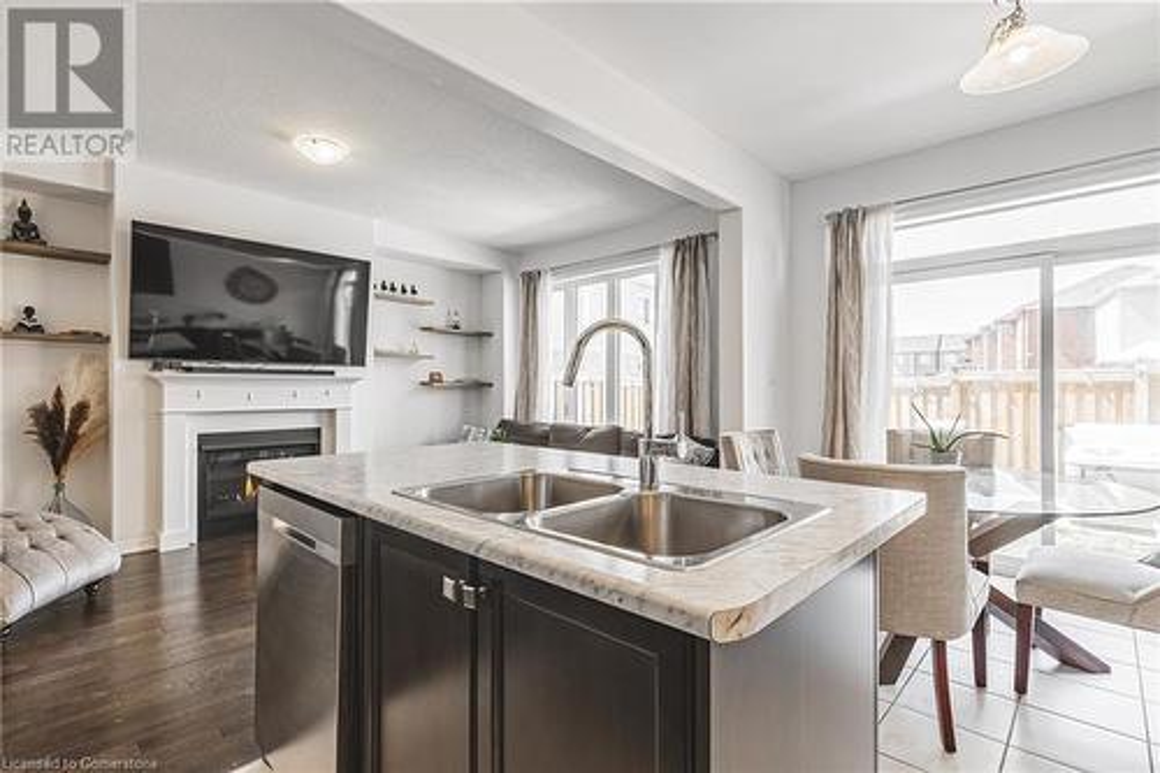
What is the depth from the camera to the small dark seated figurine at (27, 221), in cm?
350.0
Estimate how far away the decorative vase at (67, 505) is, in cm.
357.2
